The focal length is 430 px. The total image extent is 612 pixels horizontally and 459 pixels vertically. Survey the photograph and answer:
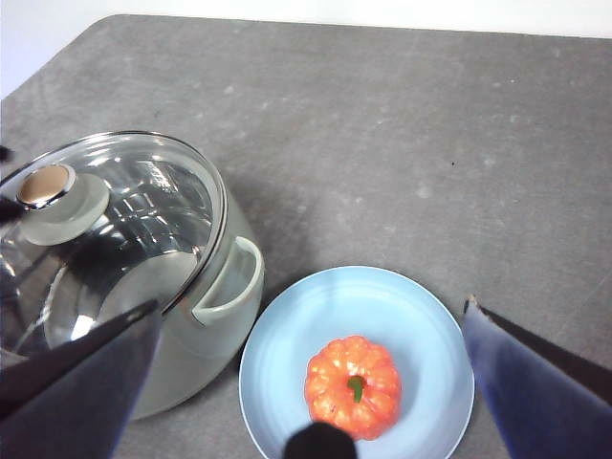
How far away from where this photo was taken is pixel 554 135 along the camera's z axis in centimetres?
51.5

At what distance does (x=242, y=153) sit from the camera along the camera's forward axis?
590 mm

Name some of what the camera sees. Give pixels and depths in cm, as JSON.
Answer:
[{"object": "steamer", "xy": [192, 326], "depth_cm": 32.3}, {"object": "plate", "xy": [288, 364], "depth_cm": 40.3}, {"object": "pumpkin", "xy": [353, 385], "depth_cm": 32.5}]

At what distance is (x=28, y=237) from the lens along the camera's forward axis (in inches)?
12.60

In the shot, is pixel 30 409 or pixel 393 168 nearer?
pixel 30 409

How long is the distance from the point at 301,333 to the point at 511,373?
325 millimetres

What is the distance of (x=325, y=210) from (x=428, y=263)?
13.4 centimetres

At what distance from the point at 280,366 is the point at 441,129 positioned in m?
0.355

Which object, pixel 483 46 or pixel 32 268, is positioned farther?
pixel 483 46

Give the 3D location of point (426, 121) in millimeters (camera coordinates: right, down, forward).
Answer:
(147, -140, 567)

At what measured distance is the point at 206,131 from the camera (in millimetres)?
630

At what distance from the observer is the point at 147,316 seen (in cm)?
11.5

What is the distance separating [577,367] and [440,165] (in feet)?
1.473

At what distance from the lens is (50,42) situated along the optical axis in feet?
3.393

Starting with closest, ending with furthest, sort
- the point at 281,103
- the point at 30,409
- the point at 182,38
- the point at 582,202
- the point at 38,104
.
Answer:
1. the point at 30,409
2. the point at 582,202
3. the point at 281,103
4. the point at 38,104
5. the point at 182,38

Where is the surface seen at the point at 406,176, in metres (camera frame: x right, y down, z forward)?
(0.112, -0.062, 0.517)

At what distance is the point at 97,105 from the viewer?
2.352ft

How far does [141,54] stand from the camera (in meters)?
0.793
